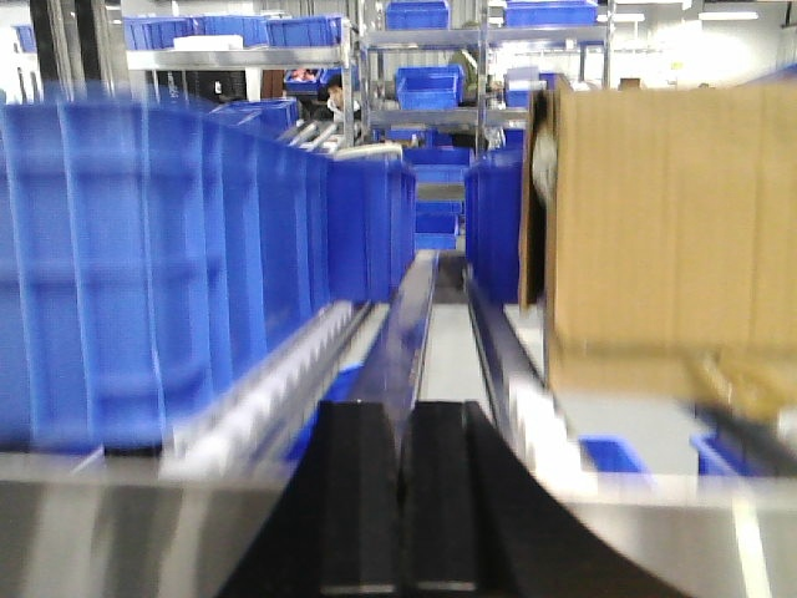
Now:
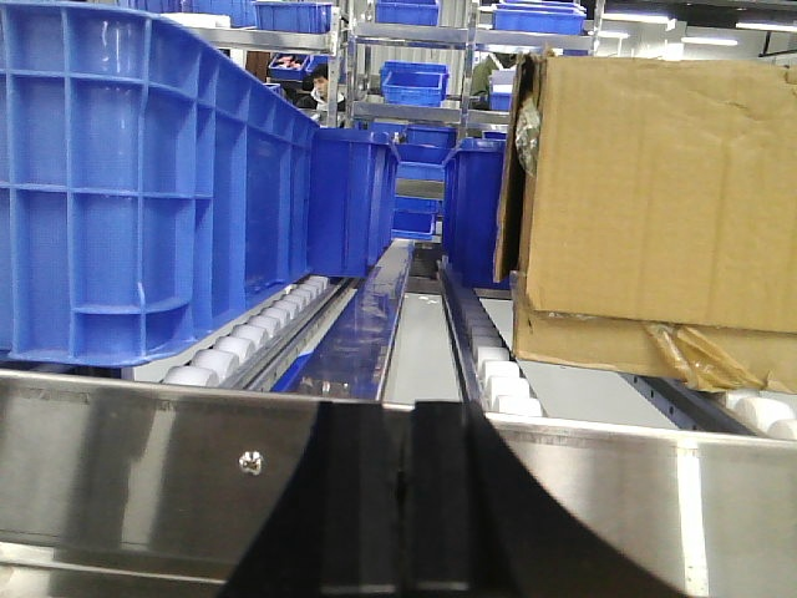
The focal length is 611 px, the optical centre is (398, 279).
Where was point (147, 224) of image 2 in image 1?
[158, 298]
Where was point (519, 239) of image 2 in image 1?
[544, 274]
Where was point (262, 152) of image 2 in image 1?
[275, 196]
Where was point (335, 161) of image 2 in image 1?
[352, 189]
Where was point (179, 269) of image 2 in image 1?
[196, 339]
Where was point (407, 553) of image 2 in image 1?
on the gripper
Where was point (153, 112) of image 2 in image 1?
[157, 190]
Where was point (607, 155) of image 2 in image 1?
[630, 183]
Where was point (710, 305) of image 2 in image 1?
[751, 334]
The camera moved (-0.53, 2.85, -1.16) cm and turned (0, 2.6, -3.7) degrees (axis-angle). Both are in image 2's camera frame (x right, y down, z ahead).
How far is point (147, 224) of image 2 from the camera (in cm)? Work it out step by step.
In image 1: (158, 298)
Lens distortion: small
Without the rotation = (158, 298) rotated by (0, -2.6, 3.7) degrees = (125, 282)
Disparity in y = 282 - 224 = 58 px
Pixels from centre = 282 - 279 = 3 px
Depth = (focal length * move down - pixels from centre * move ahead) / disparity = (611 * 2.85 - 3 * (-1.16)) / 58 = (1741.35 - (-3.48)) / 58 = 1744.83 / 58 = 30.1 cm
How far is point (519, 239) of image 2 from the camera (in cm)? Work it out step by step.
In image 1: (544, 274)
Lens distortion: small
Without the rotation = (544, 274) rotated by (0, -2.6, 3.7) degrees = (515, 282)
Disparity in y = 282 - 239 = 43 px
Pixels from centre = 282 - 279 = 3 px
Depth = (focal length * move down - pixels from centre * move ahead) / disparity = (611 * 2.85 - 3 * (-1.16)) / 43 = (1741.35 - (-3.48)) / 43 = 1744.83 / 43 = 40.6 cm
